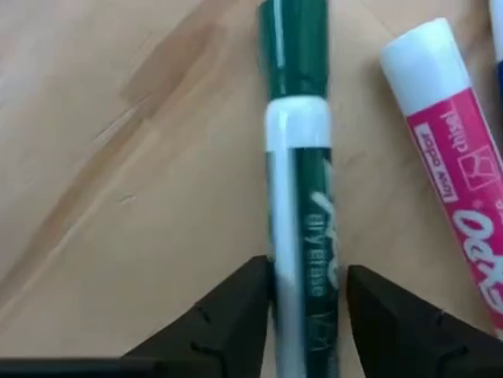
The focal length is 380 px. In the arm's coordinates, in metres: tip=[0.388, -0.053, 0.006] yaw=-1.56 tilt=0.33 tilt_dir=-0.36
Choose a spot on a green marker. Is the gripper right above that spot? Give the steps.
Green marker: pixel (300, 176)
Where the gripper would land: (305, 280)
Error right in the picture ≈ -0.006 m
Error up in the picture ≈ 0.029 m
Picture right, in the arm's axes = (cos(yaw), sin(yaw)) = (cos(-1.56), sin(-1.56)) = (0.011, -1.000)
Picture up, in the arm's axes = (-sin(yaw), cos(yaw)) = (1.000, 0.011)
Move = error right × picture right + error up × picture up = -0.006 × (0.011, -1.000) + 0.029 × (1.000, 0.011) = (0.029, 0.006) m
Goal = tip + move = (0.388, -0.053) + (0.029, 0.006) = (0.417, -0.047) m
Length of the move = √(0.029² + 0.006²) = 0.030 m
Lined up (within 0.02 m)? 0.030 ≥ 0.02, so no
